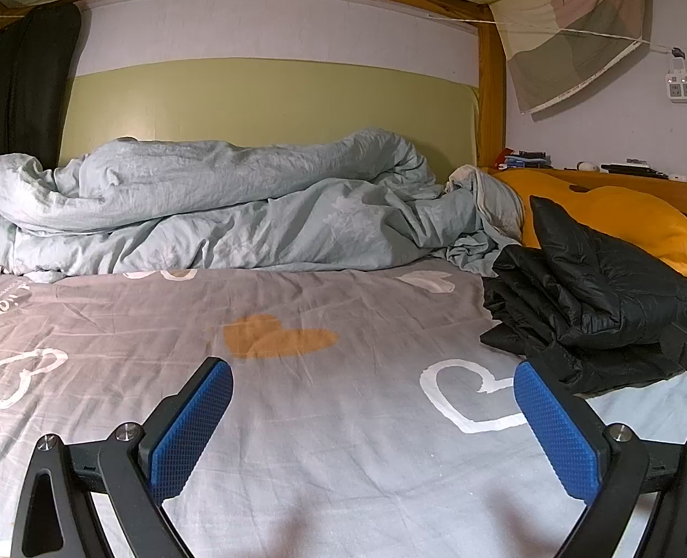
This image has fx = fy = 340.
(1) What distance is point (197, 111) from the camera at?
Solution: Around 84.6 centimeters
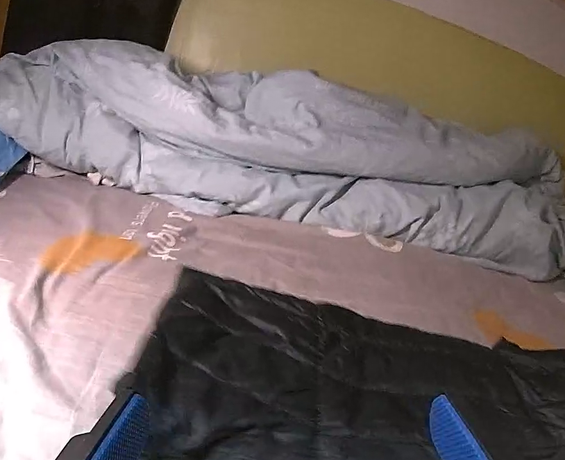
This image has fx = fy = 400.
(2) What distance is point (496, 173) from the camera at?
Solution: Around 76.5 centimeters
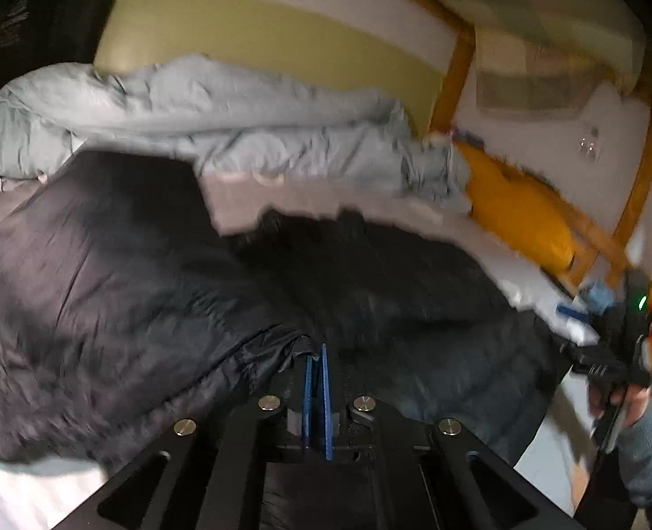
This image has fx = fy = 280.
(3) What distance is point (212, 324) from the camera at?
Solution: Around 13.8 centimeters
